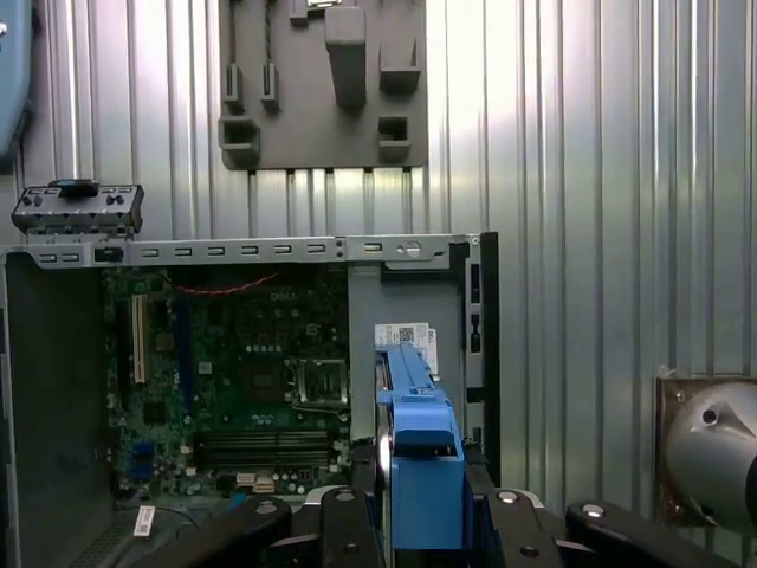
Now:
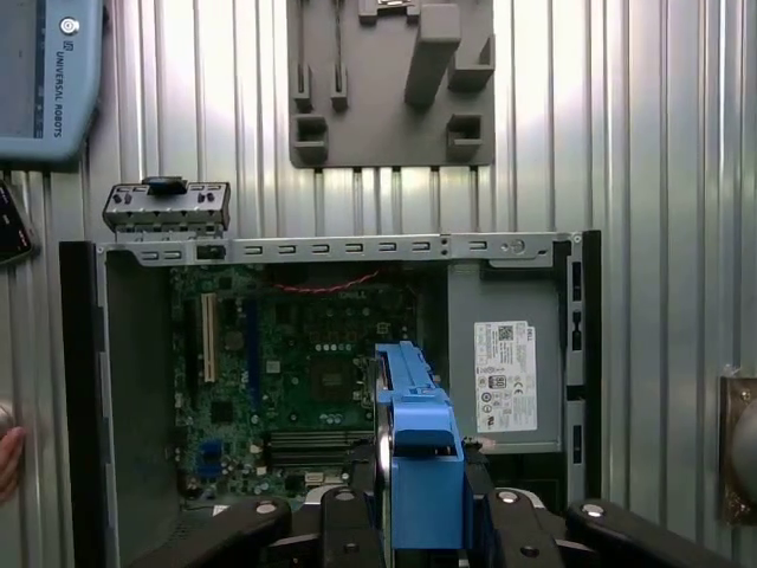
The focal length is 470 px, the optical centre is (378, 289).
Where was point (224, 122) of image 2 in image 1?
[159, 123]
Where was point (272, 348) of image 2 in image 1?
[204, 349]
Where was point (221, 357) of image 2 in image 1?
[153, 359]
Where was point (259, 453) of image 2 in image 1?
[190, 454]
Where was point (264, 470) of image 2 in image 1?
[194, 471]
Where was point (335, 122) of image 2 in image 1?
[267, 124]
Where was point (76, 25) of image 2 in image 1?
[3, 27]
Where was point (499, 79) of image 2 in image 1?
[434, 81]
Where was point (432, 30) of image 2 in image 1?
[334, 32]
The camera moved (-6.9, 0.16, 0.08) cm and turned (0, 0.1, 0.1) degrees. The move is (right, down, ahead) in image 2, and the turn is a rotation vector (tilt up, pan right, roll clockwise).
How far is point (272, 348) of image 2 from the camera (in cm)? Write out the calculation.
Same point in image 1: (204, 349)
Lens distortion: small
Corrected for the turn = (204, 349) rotated by (0, -0.1, -0.1) degrees = (203, 349)
Disparity in x = 203 - 272 = -69 px
Pixels from centre = 203 - 378 = -175 px
Depth = (focal length * move right - pixels from centre * move ahead) / disparity = (470 * (-6.9) - (-175) * 0.08) / (-69) = (-3243 - (-14)) / (-69) = -3229 / (-69) = 46.8 cm
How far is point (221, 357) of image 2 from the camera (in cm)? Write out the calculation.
Same point in image 1: (153, 359)
Lens distortion: small
Corrected for the turn = (153, 359) rotated by (0, -0.1, -0.1) degrees = (152, 359)
Disparity in x = 152 - 221 = -69 px
Pixels from centre = 152 - 378 = -226 px
Depth = (focal length * move right - pixels from centre * move ahead) / disparity = (470 * (-6.9) - (-226) * 0.08) / (-69) = (-3243 - (-18.08)) / (-69) = -3224.92 / (-69) = 46.7 cm
